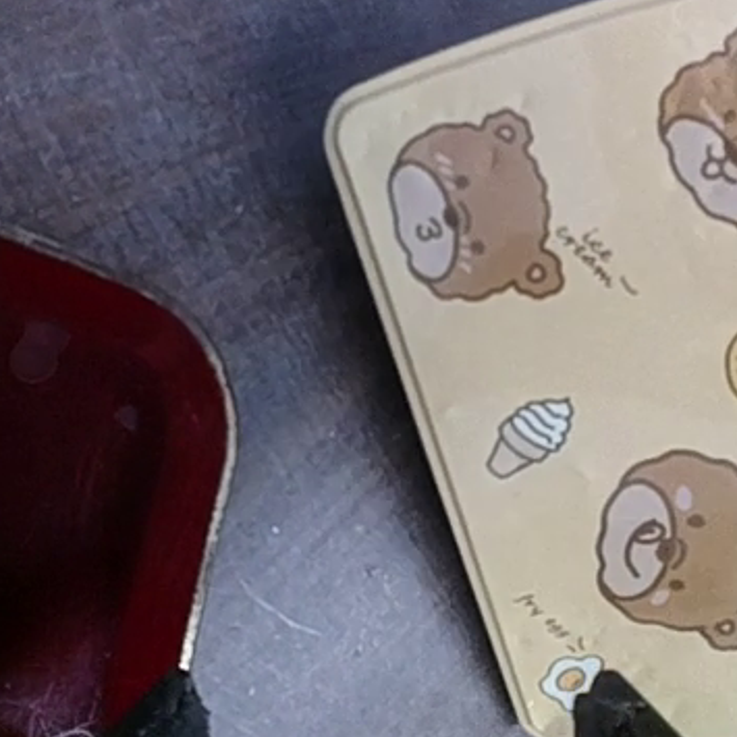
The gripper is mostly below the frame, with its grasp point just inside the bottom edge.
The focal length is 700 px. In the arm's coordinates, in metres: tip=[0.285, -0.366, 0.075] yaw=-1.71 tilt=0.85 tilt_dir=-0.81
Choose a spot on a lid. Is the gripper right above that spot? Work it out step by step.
Lid: at (628, 206)
Spot straight below the gripper: (224, 629)
Gap right in the picture ~ 0.049 m
Gap up in the picture ~ 0.087 m
Picture right, in the arm's axes = (cos(yaw), sin(yaw)) = (cos(-1.71), sin(-1.71)) = (-0.139, -0.990)
Picture up, in the arm's axes = (-sin(yaw), cos(yaw)) = (0.990, -0.139)
Move = gap right * picture right + gap up * picture up = 0.049 * (-0.139, -0.990) + 0.087 * (0.990, -0.139) = (0.079, -0.061) m
Goal = tip + move = (0.285, -0.366) + (0.079, -0.061) = (0.364, -0.427) m
Distance to move = sqrt(0.079**2 + (-0.061)**2) = 0.100 m
Lined up (within 0.02 m)? 0.100 >= 0.02, so no
